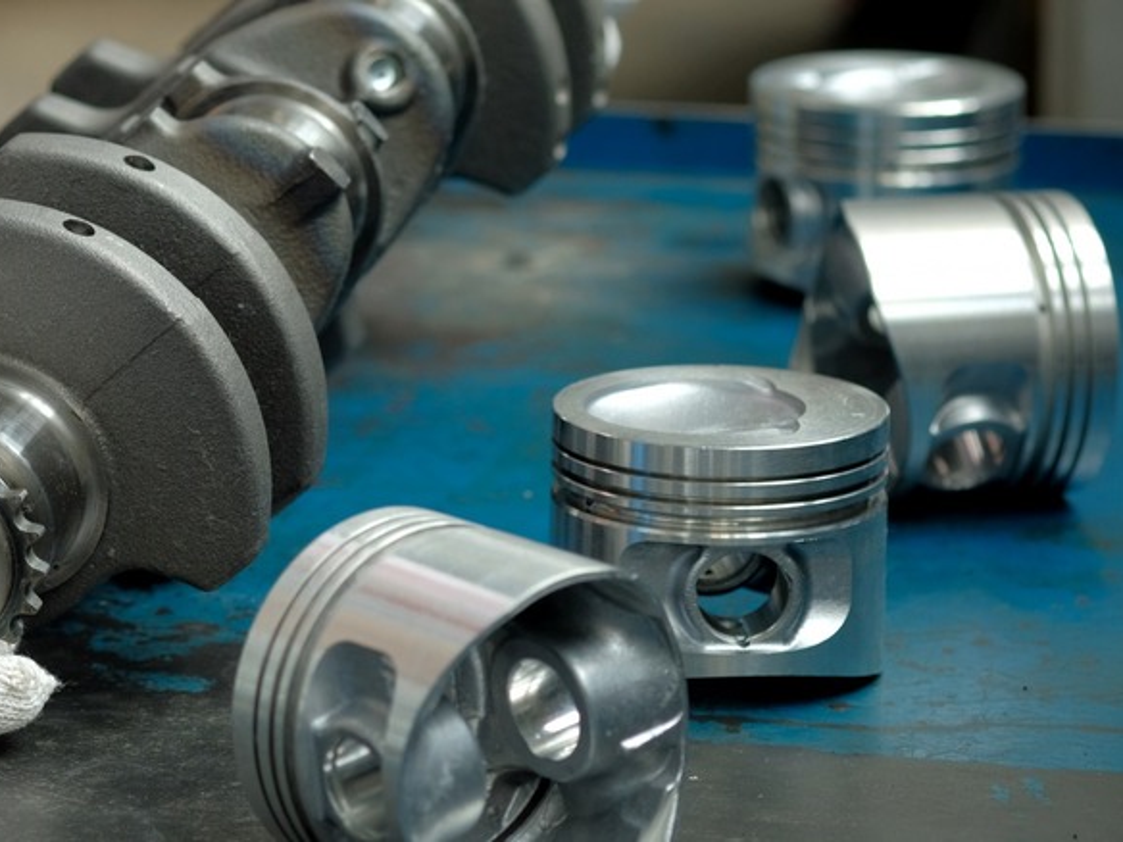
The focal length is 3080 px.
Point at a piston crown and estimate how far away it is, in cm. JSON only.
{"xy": [720, 423], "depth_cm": 81.4}
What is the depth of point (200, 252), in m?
0.811
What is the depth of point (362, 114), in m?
0.957
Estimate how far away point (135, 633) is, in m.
0.856
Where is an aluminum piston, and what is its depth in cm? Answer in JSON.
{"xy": [737, 508], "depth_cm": 78.4}
